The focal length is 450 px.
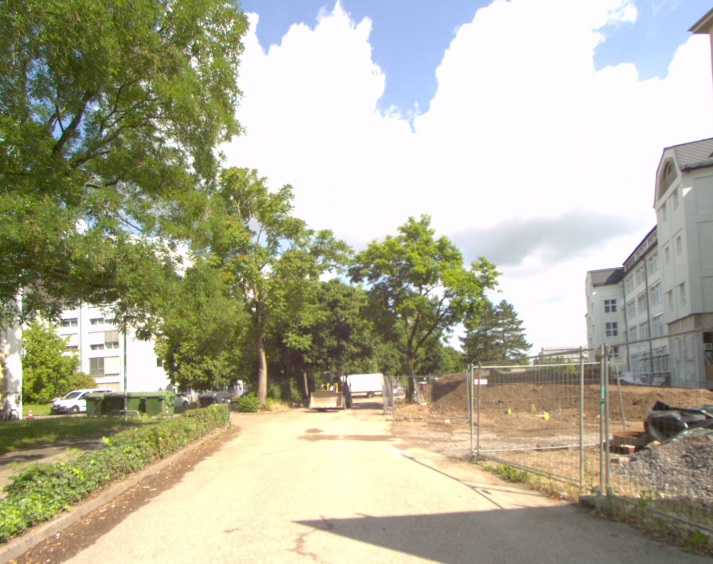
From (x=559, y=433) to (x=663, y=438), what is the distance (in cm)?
610

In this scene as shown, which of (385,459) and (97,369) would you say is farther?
(97,369)

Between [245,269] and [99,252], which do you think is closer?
[99,252]

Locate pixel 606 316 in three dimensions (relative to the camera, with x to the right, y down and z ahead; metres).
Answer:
(41.62, 6.08, 77.46)

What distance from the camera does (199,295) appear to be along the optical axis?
11.7 metres

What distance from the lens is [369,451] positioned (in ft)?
36.8

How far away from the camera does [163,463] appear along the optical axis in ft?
27.5

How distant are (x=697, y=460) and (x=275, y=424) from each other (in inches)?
600

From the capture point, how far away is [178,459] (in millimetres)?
9178

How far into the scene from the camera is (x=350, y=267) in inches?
1237

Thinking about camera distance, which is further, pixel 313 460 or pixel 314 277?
pixel 314 277

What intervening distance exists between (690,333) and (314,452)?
38.0 meters

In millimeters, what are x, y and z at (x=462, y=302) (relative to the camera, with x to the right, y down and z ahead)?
(5641, 1173, 24920)

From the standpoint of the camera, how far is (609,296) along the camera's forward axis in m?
78.0

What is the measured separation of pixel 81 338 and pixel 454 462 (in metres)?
56.1

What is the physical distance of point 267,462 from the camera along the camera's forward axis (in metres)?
9.48

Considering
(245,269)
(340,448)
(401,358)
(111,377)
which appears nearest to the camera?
(340,448)

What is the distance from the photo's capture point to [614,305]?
7765 cm

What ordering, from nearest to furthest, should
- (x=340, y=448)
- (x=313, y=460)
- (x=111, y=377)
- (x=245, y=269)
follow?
(x=313, y=460) < (x=340, y=448) < (x=245, y=269) < (x=111, y=377)

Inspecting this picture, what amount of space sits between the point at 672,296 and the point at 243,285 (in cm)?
3757

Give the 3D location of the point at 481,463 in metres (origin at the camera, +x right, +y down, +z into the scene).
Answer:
(2.26, 3.27, 7.79)

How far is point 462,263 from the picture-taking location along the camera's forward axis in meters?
28.9

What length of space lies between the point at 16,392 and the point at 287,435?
1960cm
